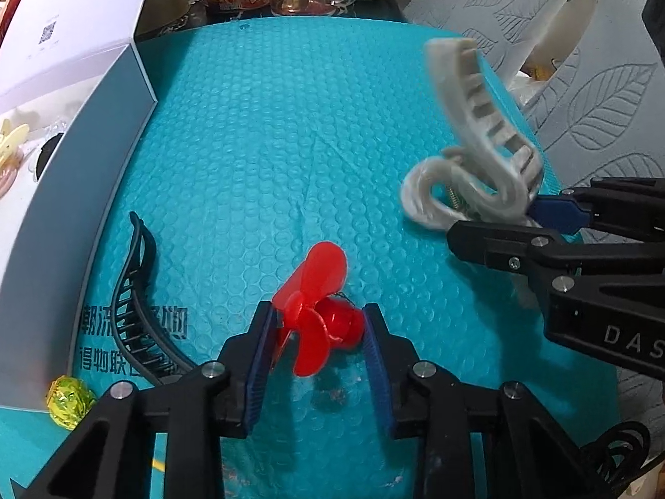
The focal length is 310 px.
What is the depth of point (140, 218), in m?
0.15
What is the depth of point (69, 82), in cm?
16.5
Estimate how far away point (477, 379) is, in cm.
11.1
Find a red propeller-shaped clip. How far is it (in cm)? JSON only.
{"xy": [326, 322], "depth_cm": 10.4}
